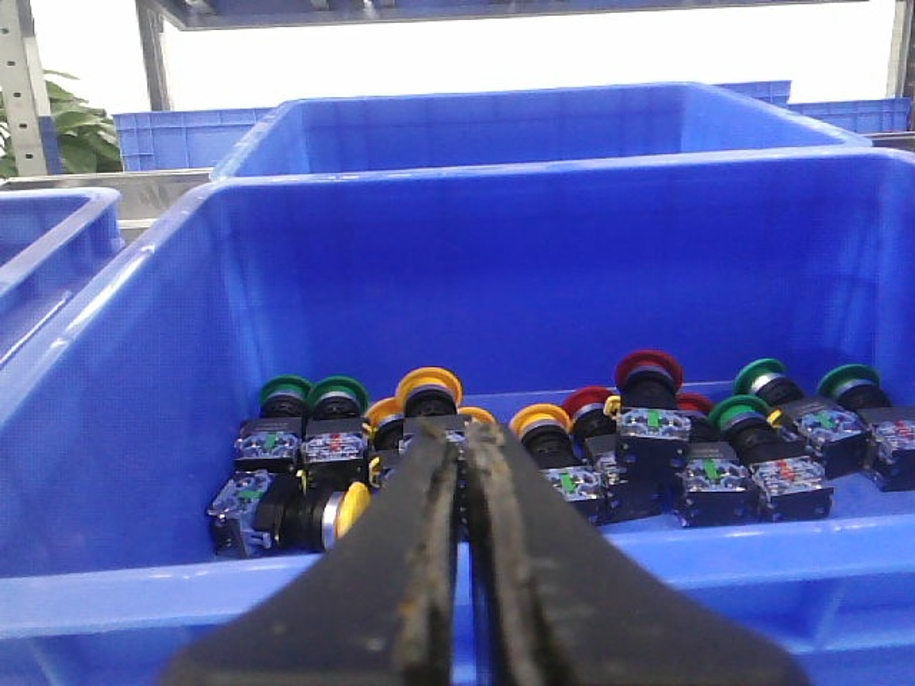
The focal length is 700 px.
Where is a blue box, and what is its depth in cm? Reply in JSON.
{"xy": [157, 139], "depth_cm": 141.1}
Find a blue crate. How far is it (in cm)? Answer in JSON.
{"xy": [309, 136], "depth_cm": 72.6}
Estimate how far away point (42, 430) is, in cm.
21.8
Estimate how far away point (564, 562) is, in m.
0.07
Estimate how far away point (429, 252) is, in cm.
43.9
